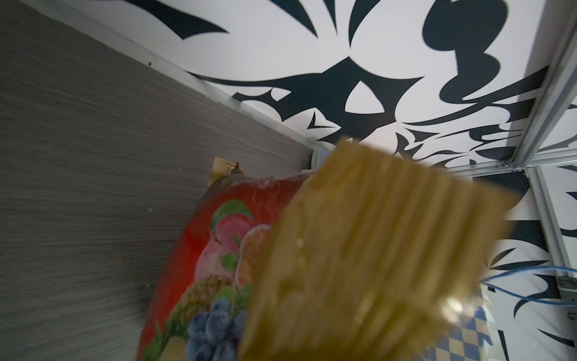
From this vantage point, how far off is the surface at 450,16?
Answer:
It's about 0.235 m away.
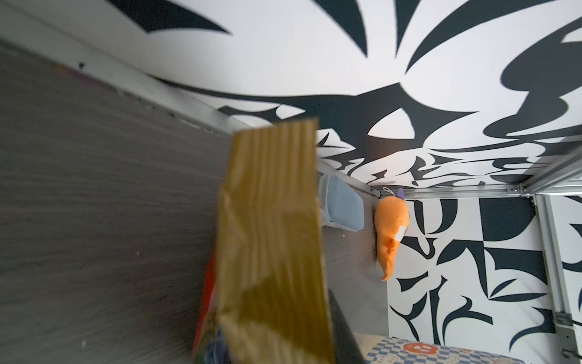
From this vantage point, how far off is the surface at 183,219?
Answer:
It's about 0.212 m away.
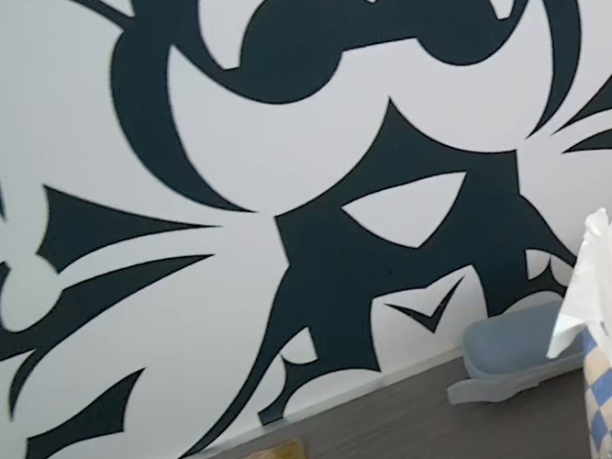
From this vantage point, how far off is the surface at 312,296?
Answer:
It's about 0.616 m away.
